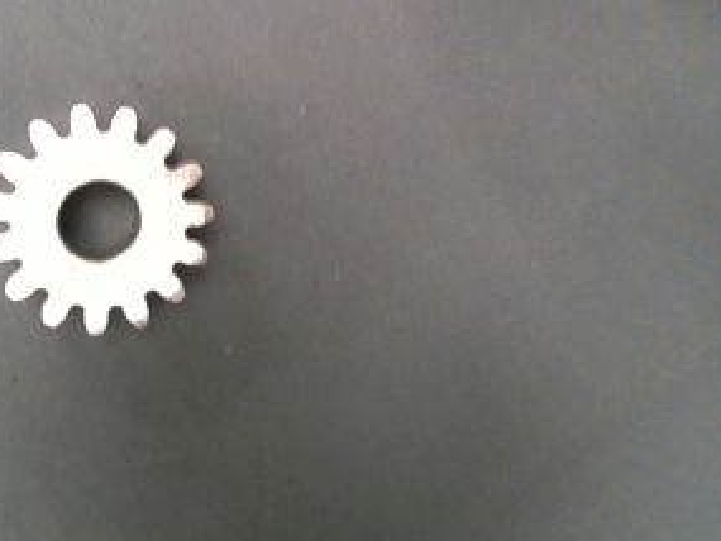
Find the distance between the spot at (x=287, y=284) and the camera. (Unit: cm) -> 21.2 cm
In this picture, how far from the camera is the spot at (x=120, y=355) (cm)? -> 20.4 cm
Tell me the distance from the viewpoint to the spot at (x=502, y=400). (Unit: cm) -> 22.8 cm
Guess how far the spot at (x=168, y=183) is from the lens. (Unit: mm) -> 180 mm
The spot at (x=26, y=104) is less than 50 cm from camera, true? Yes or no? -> Yes
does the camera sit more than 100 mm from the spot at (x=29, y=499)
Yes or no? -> Yes
